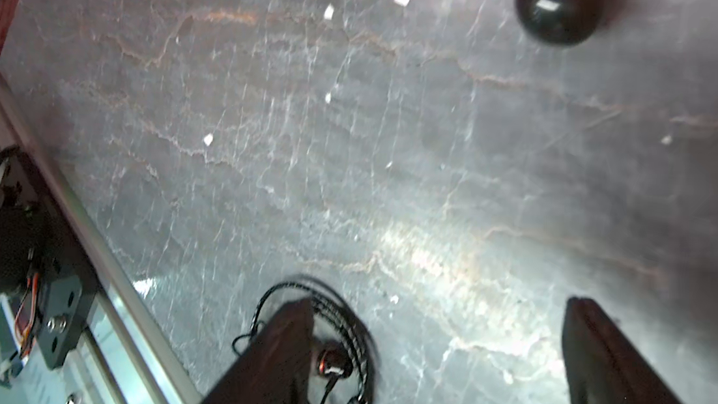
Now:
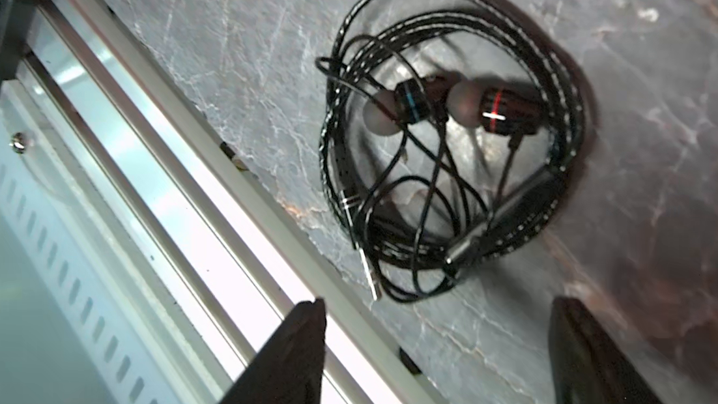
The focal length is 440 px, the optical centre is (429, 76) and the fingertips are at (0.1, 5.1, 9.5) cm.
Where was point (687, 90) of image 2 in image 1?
[415, 344]
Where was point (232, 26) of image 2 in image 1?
[205, 308]
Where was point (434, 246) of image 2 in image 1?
out of view
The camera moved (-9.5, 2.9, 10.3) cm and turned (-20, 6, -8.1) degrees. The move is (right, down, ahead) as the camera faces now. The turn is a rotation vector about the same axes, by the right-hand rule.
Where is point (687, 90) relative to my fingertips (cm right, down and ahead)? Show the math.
In image 1: (415, 344)
Lens distortion: small
Without the rotation = (415, 344) rotated by (20, -6, 8.1) degrees = (350, 160)
Disparity in x = 350 − 687 = -337 px
Pixels from centre = 350 − 429 = -79 px
Depth = (focal length × move right − pixels from centre × move ahead) ÷ disparity = (440 × (-9.5) − (-79) × 10.3) ÷ (-337) = (-4180 − (-813.7)) ÷ (-337) = -3366.3 ÷ (-337) = 10.0 cm
Right of the camera = (x − centre x) × depth ÷ focal length = (687 − 429) × 10.0 ÷ 440 = 5.9 cm
Down from the camera = (y − centre y) × depth ÷ focal length = (90 − 76) × 10.0 ÷ 440 = 0.3 cm
Offset = (right, down, depth) − fingertips = (5.9, 0.3, 10.0) − (0.1, 5.1, 9.5) = (5.8, -4.8, 0.5) cm
Would the fingertips close on that exact spot? no
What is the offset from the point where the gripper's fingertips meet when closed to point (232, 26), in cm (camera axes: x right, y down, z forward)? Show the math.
In image 1: (205, 308)
Lens distortion: small, but non-square pixels can throw off triangulation
Depth by eye ≈ 15.9 cm
Right of the camera = (x − centre x) × depth ÷ focal length = (232 − 429) × 15.9 ÷ 440 = -7.1 cm
Down from the camera = (y − centre y) × depth ÷ focal length = (26 − 76) × 15.9 ÷ 440 = -1.8 cm
Offset = (right, down, depth) − fingertips = (-7.1, -1.8, 15.9) − (0.1, 5.1, 9.5) = (-7.2, -6.9, 6.4) cm
Would the fingertips close on that exact spot? no
